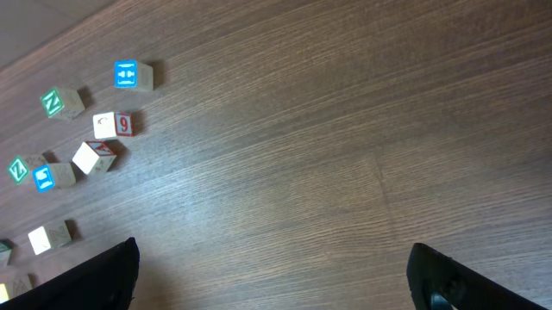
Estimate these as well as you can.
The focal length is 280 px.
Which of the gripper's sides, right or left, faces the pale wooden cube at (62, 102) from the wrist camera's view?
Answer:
left
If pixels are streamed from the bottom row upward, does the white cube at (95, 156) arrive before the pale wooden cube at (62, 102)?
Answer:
yes
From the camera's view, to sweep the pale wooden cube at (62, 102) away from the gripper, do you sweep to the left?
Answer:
yes
